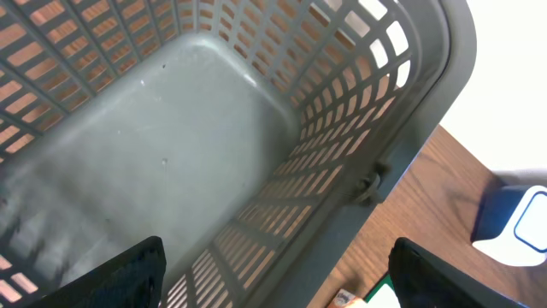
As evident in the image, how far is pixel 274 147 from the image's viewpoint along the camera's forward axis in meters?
0.405

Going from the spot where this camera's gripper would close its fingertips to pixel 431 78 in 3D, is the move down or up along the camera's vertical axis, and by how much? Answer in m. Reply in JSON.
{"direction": "up", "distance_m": 0.081}

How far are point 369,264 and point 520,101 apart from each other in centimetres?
33.0

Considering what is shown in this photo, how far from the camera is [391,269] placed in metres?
0.095

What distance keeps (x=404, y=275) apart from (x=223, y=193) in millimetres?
305

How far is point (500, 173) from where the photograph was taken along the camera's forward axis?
52.1cm

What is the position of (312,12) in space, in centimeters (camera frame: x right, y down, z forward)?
(3.7, -14.4, 28.0)

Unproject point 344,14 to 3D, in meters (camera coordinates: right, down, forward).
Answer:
(0.063, -0.131, 0.257)

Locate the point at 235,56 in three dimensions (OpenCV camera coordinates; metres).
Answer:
(-0.060, -0.145, 0.410)

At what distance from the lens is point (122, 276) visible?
0.235ft

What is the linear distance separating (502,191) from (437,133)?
147 millimetres

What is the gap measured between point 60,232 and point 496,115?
2.073ft

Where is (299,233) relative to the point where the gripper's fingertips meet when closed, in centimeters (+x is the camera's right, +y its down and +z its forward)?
(1.2, 0.4, 3.8)

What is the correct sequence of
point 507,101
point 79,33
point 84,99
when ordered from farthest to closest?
point 507,101, point 84,99, point 79,33

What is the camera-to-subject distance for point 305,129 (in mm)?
408

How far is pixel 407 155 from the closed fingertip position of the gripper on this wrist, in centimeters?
8.9

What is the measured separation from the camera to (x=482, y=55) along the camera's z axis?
392 mm

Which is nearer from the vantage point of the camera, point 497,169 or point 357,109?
point 357,109

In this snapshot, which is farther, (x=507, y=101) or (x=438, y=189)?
(x=438, y=189)

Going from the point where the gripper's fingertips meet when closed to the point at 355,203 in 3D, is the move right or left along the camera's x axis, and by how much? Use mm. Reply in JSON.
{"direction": "right", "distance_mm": 39}

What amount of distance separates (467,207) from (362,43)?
40.7 centimetres

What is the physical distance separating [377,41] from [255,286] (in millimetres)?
241

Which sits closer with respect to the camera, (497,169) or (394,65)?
(394,65)

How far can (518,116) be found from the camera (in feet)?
1.389

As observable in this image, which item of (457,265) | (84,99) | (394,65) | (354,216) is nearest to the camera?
(354,216)

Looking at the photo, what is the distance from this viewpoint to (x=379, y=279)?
426 mm

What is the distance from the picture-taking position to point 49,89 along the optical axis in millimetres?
280
